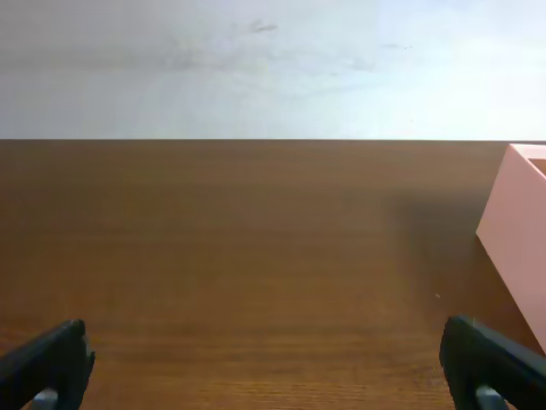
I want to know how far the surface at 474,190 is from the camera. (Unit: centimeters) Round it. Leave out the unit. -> 47
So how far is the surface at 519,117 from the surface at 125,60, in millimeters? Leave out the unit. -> 619
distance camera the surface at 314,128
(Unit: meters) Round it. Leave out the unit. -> 0.60
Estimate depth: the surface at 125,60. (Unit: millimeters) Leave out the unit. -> 558
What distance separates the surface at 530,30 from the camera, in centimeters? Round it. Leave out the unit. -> 52
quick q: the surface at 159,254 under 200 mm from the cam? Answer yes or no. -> no
